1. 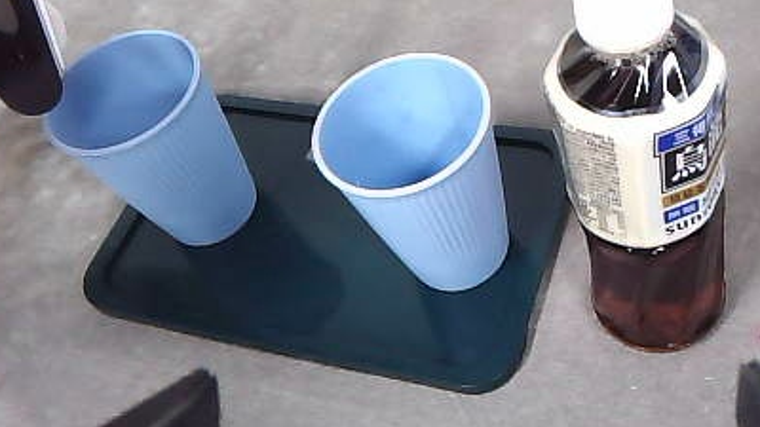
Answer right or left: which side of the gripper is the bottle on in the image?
right
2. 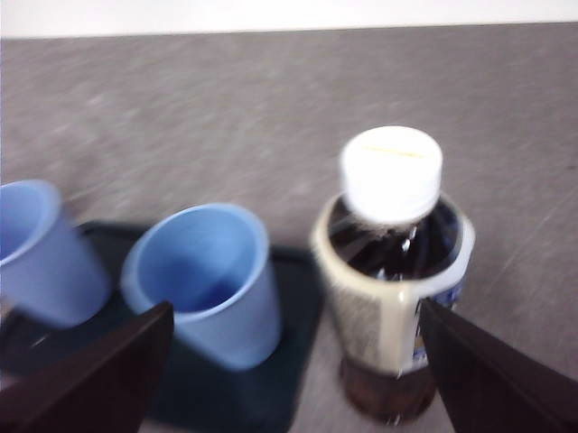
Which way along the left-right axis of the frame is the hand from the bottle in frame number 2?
left
